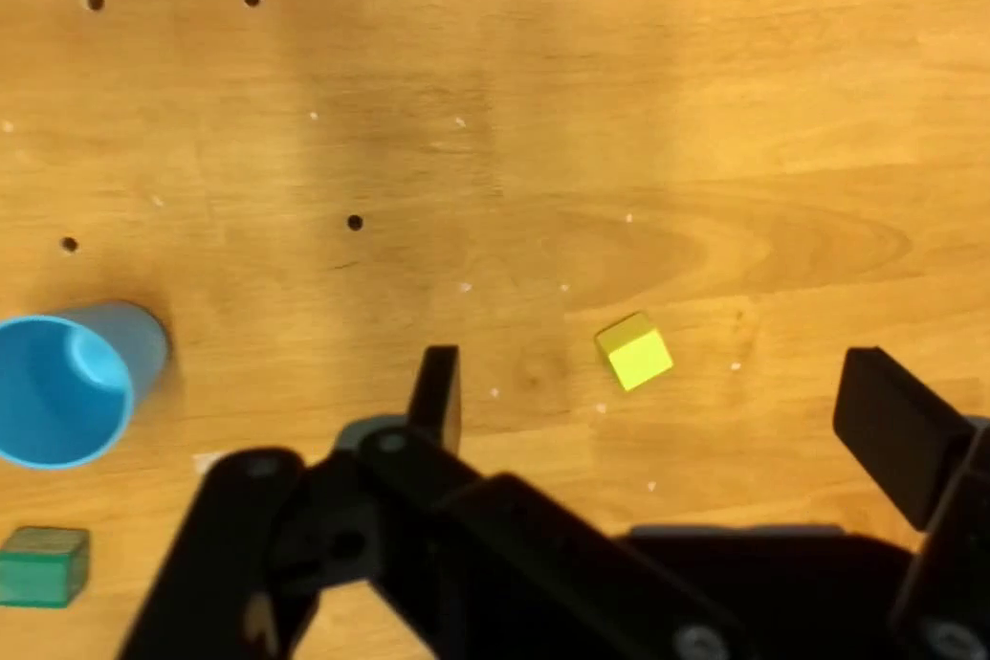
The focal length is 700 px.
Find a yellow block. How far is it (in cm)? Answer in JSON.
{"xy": [629, 341], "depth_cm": 44.5}
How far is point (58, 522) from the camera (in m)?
0.443
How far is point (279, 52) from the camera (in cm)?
40.1
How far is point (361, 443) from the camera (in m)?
0.113
